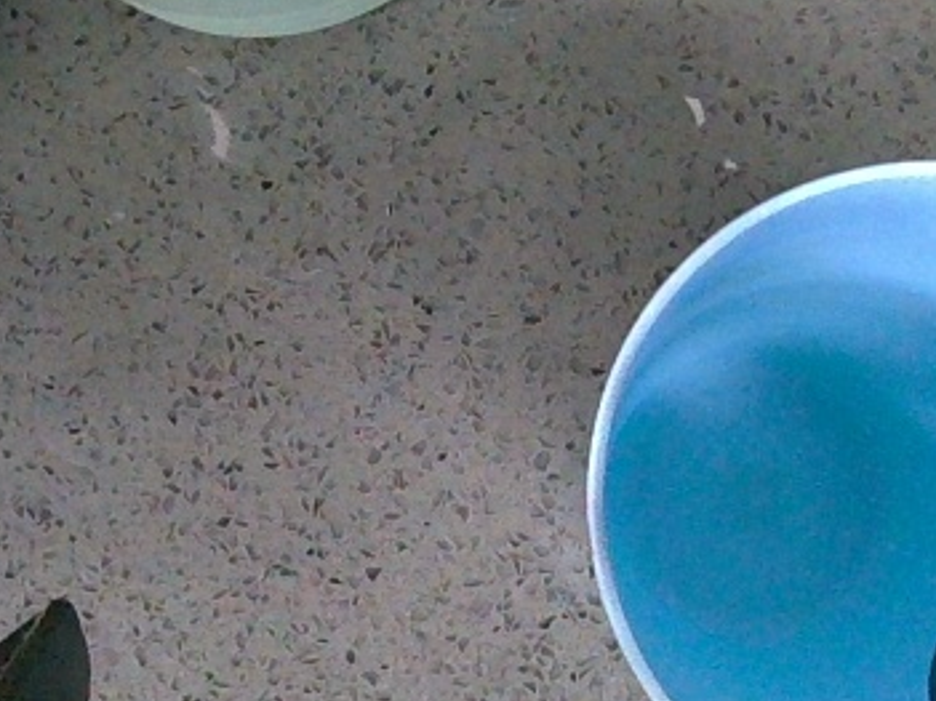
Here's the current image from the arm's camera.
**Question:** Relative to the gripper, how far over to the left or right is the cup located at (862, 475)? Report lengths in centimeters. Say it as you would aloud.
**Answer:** Right seven centimetres

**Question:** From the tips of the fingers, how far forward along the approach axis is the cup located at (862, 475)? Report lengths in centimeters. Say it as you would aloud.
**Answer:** Nine centimetres

